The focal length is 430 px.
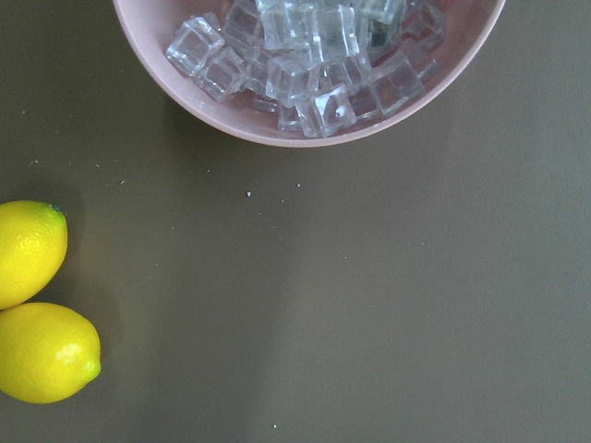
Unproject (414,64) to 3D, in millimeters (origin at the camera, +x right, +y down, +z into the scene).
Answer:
(61, -82, 223)

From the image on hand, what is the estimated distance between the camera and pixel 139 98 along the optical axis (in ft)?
1.05

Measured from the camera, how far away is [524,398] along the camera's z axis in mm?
298

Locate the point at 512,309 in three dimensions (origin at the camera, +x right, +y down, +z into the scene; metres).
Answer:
(0.149, 0.062, 0.295)

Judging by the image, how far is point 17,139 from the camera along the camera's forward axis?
1.100ft

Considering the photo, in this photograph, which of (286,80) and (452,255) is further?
(452,255)

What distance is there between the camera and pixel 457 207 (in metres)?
0.29

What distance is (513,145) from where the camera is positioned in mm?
287

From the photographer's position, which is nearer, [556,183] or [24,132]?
[556,183]

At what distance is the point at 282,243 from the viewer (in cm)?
31.3

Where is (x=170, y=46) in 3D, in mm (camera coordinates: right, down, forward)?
(-70, -97, 237)

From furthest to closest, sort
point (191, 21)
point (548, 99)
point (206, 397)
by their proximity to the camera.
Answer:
1. point (206, 397)
2. point (548, 99)
3. point (191, 21)

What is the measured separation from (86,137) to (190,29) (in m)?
0.14

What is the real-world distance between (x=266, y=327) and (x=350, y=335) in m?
0.06

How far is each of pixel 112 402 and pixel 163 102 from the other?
0.787 feet

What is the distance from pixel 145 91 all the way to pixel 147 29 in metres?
0.09

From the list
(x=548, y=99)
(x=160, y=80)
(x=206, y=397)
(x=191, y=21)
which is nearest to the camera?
(x=160, y=80)

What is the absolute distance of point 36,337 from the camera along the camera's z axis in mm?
288

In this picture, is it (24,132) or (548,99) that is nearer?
(548,99)

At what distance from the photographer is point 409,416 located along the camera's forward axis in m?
0.31

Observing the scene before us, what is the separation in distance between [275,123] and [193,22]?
72mm

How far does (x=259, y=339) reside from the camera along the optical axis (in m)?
0.32

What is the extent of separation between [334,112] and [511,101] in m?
0.14
